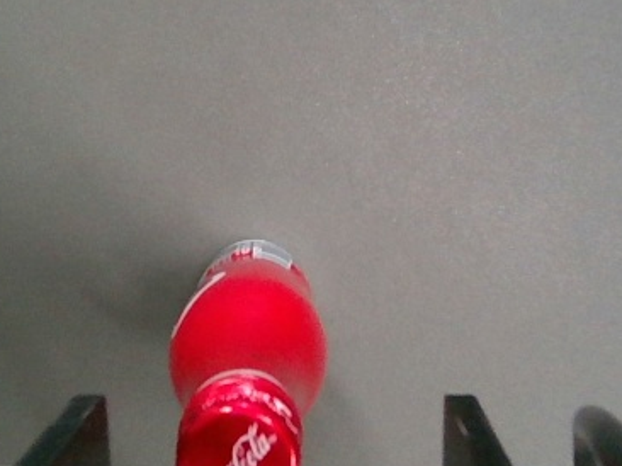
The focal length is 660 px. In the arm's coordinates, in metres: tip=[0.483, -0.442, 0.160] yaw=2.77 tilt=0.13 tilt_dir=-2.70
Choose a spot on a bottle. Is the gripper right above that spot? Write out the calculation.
Bottle: at (247, 366)
Spot straight below the gripper: (267, 413)
Error right in the picture ≈ -0.005 m
Error up in the picture ≈ 0.010 m
Picture right, in the arm's axes = (cos(yaw), sin(yaw)) = (cos(2.77), sin(2.77)) = (-0.932, 0.363)
Picture up, in the arm's axes = (-sin(yaw), cos(yaw)) = (-0.363, -0.932)
Move = error right × picture right + error up × picture up = -0.005 × (-0.932, 0.363) + 0.010 × (-0.363, -0.932) = (0.001, -0.011) m
Target = tip + move = (0.483, -0.442) + (0.001, -0.011) = (0.484, -0.453) m
Distance to move = √(0.001² + (-0.011)²) = 0.011 m
Lined up (within 0.02 m)? 0.011 < 0.02, so yes
